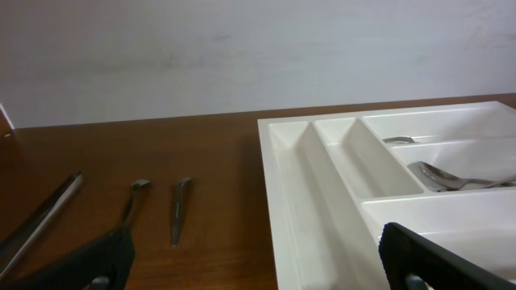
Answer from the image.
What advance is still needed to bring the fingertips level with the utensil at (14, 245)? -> It's 152 millimetres.
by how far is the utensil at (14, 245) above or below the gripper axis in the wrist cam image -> Should be 169 millimetres down.
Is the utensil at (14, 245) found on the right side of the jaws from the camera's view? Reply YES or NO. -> NO
